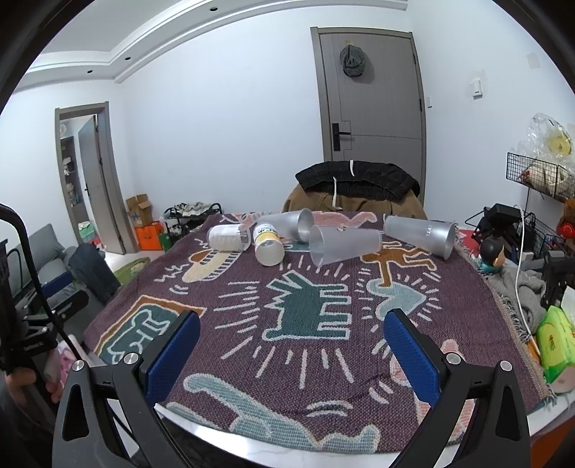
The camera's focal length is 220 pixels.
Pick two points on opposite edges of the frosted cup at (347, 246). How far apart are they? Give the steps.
Physical size: about 16.2 cm
Edges: (309, 246), (381, 246)
Size in the image = 381 - 309 = 72 px
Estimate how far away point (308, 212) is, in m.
0.567
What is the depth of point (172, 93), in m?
1.613
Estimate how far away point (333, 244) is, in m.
0.424
